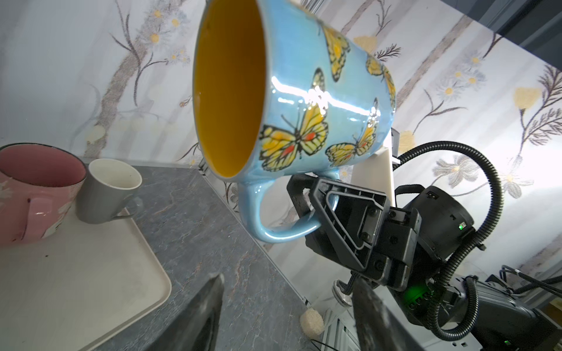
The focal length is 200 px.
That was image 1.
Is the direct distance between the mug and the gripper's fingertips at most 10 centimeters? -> yep
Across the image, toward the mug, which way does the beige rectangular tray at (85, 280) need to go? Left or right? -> right
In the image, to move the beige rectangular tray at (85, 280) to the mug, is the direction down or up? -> up
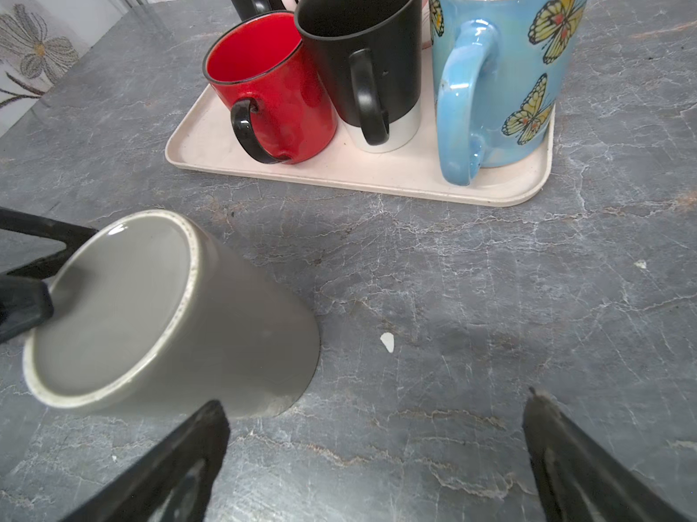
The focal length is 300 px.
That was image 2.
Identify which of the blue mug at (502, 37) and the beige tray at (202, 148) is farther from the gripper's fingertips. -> the beige tray
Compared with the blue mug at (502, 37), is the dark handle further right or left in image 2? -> left
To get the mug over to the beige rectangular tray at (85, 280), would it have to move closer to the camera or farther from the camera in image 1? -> farther
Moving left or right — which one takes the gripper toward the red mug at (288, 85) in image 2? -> left
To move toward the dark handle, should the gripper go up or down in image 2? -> up
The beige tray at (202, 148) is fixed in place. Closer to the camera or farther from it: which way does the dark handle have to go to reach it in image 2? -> farther
